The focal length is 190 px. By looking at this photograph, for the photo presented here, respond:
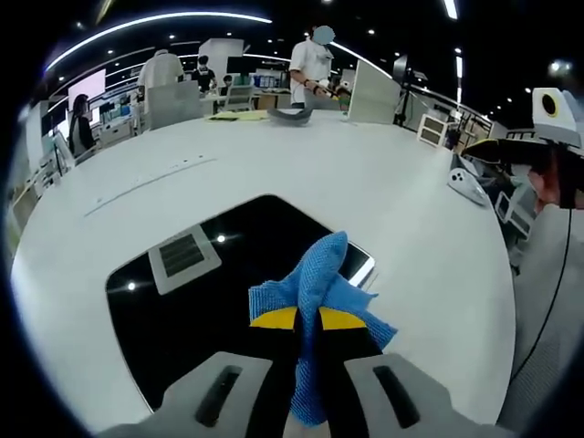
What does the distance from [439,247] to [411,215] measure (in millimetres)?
68

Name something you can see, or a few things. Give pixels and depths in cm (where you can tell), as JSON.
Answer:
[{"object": "white worktop", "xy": [383, 192], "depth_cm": 30.2}, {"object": "mirror", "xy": [220, 292]}, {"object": "blue cleaning cloth", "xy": [320, 291], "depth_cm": 12.1}]

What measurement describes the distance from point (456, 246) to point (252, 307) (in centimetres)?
27.8

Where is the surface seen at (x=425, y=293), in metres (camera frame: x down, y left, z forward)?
(0.069, -0.122, 0.153)

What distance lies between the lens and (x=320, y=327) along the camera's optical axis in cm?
8.7

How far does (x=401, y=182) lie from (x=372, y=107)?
2.990 feet

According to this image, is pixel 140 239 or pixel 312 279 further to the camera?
pixel 140 239

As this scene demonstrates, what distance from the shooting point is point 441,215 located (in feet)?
0.90

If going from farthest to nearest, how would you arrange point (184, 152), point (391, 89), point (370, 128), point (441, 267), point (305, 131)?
1. point (391, 89)
2. point (370, 128)
3. point (305, 131)
4. point (184, 152)
5. point (441, 267)

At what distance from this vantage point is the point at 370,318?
106 millimetres

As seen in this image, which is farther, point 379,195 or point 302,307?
point 379,195

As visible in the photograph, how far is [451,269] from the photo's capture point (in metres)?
0.18

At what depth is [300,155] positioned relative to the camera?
38.2cm

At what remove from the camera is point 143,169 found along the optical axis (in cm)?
29.0

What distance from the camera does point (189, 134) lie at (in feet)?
1.60

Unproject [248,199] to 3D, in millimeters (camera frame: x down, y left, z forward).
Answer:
(-31, 68, 239)

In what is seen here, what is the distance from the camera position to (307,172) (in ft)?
1.04

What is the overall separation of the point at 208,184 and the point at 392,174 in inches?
14.00
